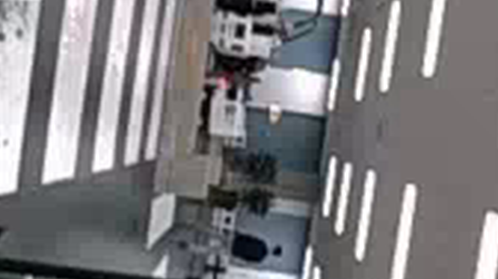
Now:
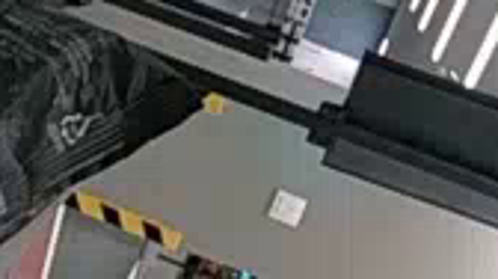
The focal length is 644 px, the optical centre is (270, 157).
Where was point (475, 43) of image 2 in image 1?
[391, 235]
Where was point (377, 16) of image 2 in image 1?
[295, 227]
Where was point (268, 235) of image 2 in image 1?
out of view
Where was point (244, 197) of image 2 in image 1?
out of view
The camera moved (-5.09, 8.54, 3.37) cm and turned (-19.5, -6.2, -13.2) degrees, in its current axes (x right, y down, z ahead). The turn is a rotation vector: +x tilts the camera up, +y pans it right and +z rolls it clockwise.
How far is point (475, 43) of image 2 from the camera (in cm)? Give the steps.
In image 1: (391, 235)
Lens distortion: small
Without the rotation = (391, 235) rotated by (19.5, 6.2, 13.2) degrees = (470, 49)
Shift in y = 49 - 43 = 6 px, too small to triangulate
Estimated depth ≈ 701.0 cm
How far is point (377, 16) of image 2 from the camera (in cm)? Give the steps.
In image 1: (295, 227)
Lens distortion: small
Without the rotation = (295, 227) rotated by (19.5, 6.2, 13.2) degrees = (375, 19)
Shift in y = 19 - 16 = 3 px, too small to triangulate
Estimated depth ≈ 1095.2 cm
